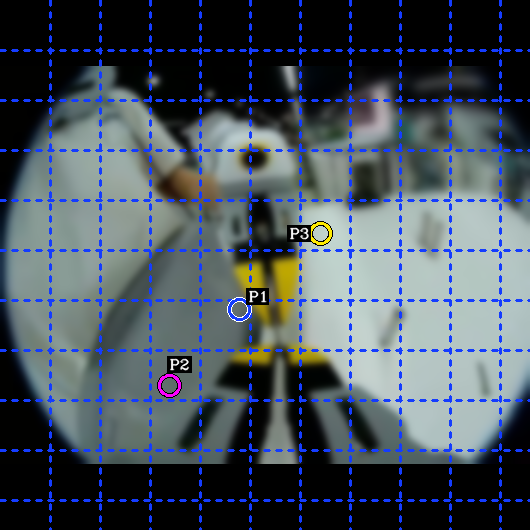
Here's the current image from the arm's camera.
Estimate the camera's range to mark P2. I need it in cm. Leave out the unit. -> 14.2
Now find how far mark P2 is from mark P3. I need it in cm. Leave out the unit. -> 38.6
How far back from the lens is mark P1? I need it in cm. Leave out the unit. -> 25.5
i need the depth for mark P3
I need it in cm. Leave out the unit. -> 37.5
